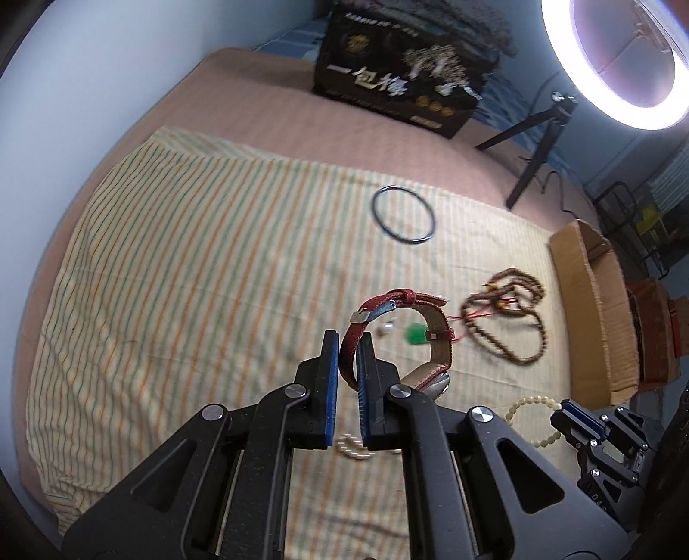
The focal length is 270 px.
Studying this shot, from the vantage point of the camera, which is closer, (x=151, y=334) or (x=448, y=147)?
(x=151, y=334)

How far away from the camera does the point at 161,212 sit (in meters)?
0.19

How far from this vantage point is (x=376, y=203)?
253 mm

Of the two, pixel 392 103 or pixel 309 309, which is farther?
pixel 392 103

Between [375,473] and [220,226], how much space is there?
0.751ft

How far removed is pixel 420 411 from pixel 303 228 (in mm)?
181

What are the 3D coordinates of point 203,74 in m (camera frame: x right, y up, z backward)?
(-0.229, 0.319, -0.294)

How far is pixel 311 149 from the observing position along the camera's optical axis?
269mm

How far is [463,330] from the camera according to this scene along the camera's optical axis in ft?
0.71

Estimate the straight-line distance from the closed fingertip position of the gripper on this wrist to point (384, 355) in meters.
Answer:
0.07

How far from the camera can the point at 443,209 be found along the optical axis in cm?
27.6

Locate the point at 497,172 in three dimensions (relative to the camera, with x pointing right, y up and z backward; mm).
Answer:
(249, 162, -362)

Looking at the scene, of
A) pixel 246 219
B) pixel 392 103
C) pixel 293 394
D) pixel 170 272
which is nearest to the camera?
pixel 293 394

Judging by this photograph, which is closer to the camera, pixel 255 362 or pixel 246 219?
pixel 255 362

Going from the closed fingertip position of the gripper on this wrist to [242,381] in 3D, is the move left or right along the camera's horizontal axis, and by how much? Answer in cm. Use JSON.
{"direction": "left", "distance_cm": 7.0}

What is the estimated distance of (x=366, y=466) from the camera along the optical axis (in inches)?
6.09

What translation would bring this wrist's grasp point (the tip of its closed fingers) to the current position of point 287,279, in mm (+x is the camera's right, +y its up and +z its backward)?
(-43, 29, -68)

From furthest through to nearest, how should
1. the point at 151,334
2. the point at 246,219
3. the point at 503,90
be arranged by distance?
1. the point at 503,90
2. the point at 246,219
3. the point at 151,334

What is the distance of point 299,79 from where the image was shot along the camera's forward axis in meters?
0.34

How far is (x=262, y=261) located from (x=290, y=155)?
12.9 cm

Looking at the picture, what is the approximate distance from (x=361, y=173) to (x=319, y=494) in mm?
290

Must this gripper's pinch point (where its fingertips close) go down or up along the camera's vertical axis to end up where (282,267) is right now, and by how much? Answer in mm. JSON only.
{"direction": "up", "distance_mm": 38}

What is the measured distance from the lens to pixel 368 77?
29.0 cm

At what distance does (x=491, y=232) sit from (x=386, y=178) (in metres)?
0.14

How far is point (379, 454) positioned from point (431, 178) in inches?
11.65

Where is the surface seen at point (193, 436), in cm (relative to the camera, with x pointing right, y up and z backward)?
(-4.0, -4.3, -5.1)

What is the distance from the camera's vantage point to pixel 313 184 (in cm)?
24.2
